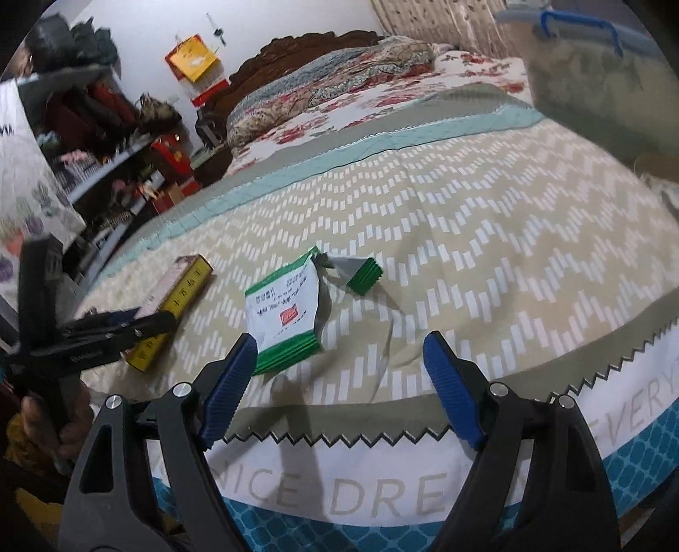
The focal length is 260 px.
1. Let me check the distance from the torn green-and-white wrapper seen at column 288, row 310 to the spot at column 439, row 160.
About 208 millimeters
2. Let me check the distance from the spot at column 337, row 49 to the spot at column 478, row 234.
About 2373 millimeters
3. Let me check the distance from the spot at column 216, row 156 to the spot at column 275, row 296.
About 1953 millimeters
4. Let me check the distance from the spot at column 531, row 192 to the spot at column 522, row 257.
About 76 millimeters
5. What's the z-distance of the torn green-and-white wrapper seen at column 288, row 310 from the camera?
About 159 millimeters
